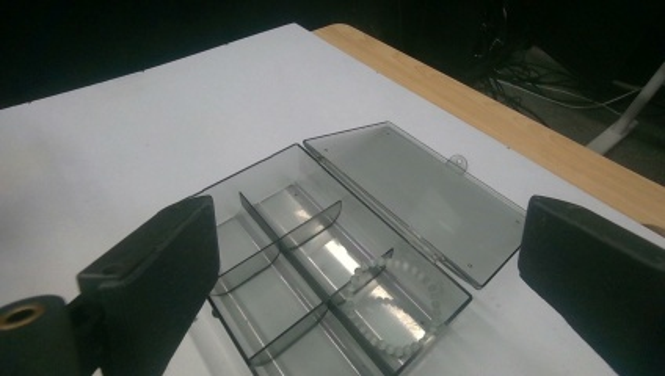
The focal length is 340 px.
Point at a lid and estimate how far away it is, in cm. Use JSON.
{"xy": [460, 223], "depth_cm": 29.1}
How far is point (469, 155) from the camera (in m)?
0.351
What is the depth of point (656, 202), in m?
0.332
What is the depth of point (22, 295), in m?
0.245
